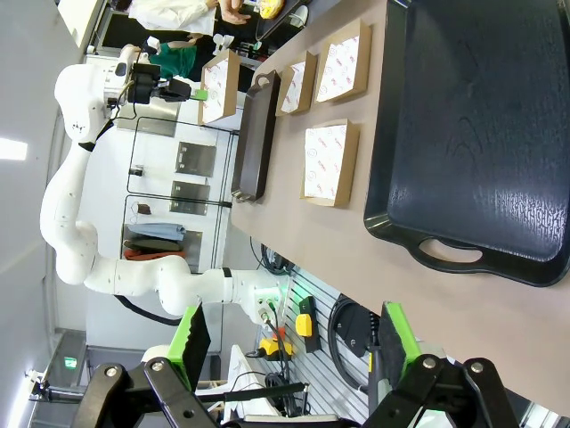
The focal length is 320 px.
Distance from camera: which is greater, the point at x=126, y=170 or the point at x=96, y=80?

The point at x=126, y=170

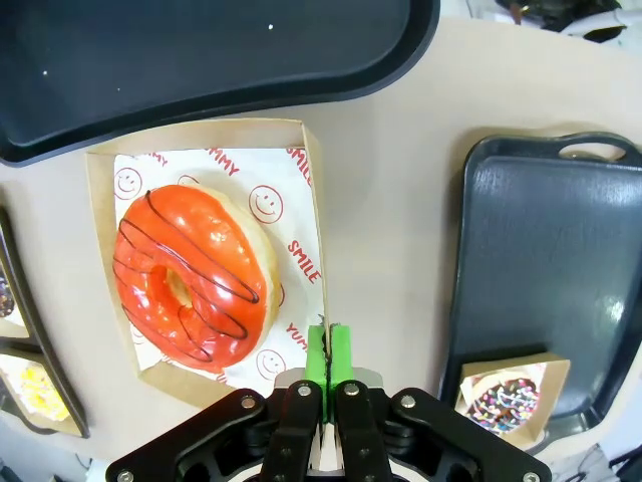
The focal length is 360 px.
Distance from camera: which is greater, the point at x=170, y=400 or the point at x=387, y=239?

The point at x=170, y=400

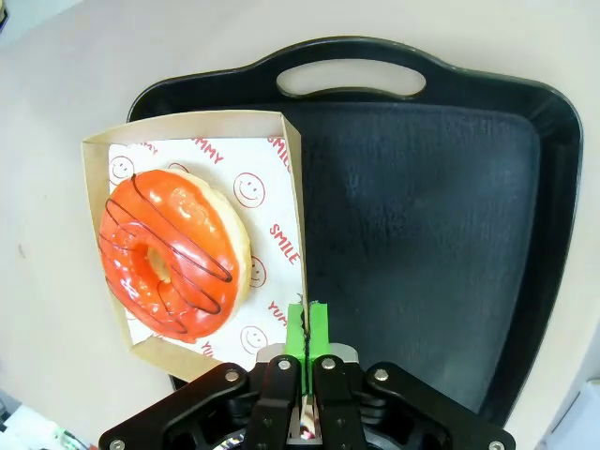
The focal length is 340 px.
Distance from camera: which is greater, the point at x=63, y=195 or the point at x=209, y=359?

The point at x=63, y=195

